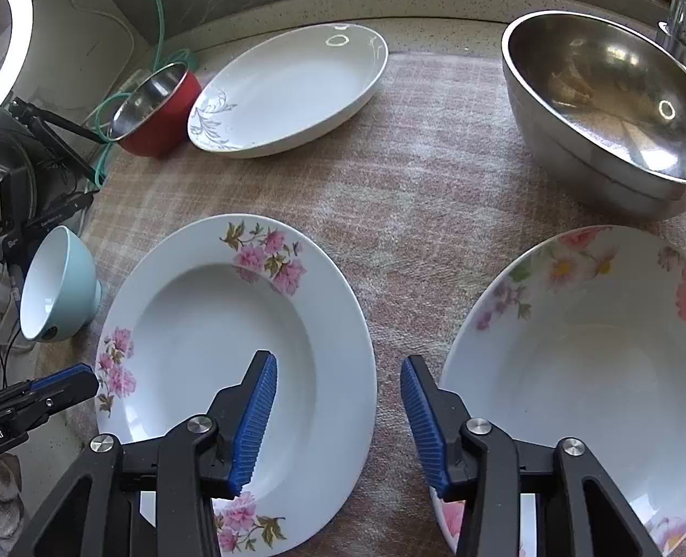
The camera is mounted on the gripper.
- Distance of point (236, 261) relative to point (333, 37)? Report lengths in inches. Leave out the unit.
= 9.2
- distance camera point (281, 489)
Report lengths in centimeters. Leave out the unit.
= 13.5
